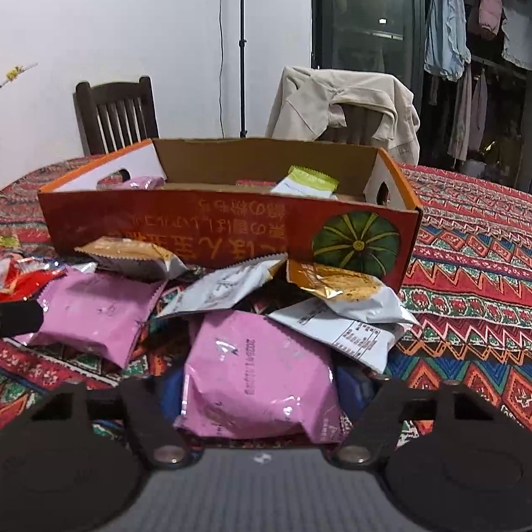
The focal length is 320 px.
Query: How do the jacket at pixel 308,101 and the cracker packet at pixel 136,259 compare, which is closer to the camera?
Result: the cracker packet
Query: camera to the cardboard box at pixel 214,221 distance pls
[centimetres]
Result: 21.0cm
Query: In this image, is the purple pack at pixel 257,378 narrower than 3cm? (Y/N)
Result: N
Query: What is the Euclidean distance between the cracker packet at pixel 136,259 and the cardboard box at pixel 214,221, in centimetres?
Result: 5.9cm
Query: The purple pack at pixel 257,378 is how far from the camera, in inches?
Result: 4.7in
